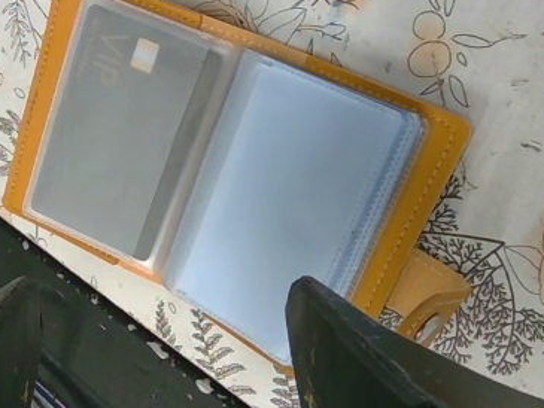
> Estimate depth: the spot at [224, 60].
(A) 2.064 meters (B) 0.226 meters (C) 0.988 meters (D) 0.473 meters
B
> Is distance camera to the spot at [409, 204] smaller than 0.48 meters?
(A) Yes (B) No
A
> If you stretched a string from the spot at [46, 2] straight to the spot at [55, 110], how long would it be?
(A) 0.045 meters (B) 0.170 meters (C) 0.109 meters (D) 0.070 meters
D
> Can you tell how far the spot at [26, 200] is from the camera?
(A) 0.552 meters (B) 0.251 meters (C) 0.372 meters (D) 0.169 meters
B
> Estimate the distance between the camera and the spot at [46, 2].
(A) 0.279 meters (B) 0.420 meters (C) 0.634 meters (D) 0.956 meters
A
